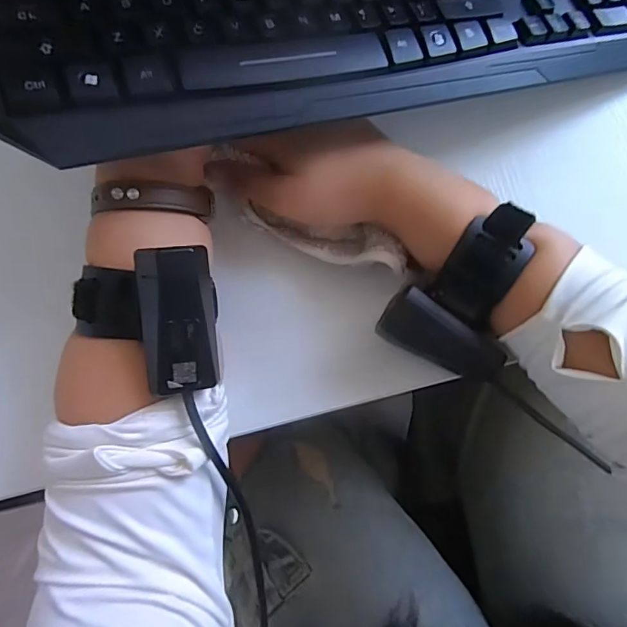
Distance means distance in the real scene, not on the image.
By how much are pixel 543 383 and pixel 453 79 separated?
0.183 metres

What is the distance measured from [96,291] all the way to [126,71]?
106 mm

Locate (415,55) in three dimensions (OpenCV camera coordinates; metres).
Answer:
(0.058, -0.147, 0.264)

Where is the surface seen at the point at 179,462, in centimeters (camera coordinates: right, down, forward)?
(-6.5, 7.2, 24.1)

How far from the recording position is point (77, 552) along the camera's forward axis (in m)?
0.232

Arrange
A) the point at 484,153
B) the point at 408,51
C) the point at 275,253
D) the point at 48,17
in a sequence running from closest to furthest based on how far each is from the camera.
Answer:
the point at 48,17 → the point at 408,51 → the point at 275,253 → the point at 484,153

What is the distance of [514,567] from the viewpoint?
1.461ft

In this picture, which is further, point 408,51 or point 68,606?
point 408,51

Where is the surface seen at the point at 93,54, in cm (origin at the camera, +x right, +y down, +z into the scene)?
(-10.0, -11.8, 21.9)

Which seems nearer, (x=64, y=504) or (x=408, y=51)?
(x=64, y=504)

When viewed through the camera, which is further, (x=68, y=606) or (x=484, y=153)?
(x=484, y=153)

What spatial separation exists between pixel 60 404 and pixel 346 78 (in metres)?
0.226

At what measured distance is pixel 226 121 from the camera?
0.237 meters

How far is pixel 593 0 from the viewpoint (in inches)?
12.25

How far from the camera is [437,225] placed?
262 millimetres

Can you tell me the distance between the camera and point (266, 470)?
1.581 feet

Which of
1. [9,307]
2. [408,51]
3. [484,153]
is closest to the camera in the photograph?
[408,51]

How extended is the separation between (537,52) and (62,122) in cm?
27.7

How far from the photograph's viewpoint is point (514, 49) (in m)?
0.289

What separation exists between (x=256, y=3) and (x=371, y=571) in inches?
17.19

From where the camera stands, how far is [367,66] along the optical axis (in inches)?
10.06

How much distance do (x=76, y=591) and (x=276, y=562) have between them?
24.6 centimetres

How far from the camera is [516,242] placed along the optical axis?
0.245 metres
